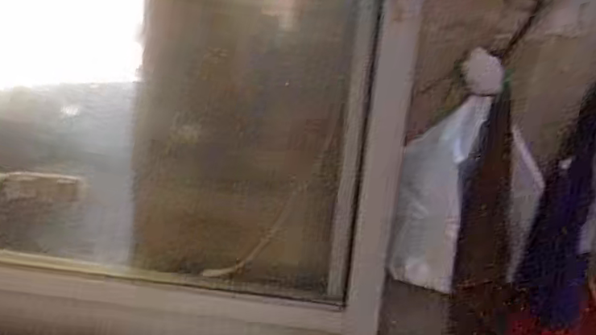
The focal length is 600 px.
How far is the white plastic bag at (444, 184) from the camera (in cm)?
94.5
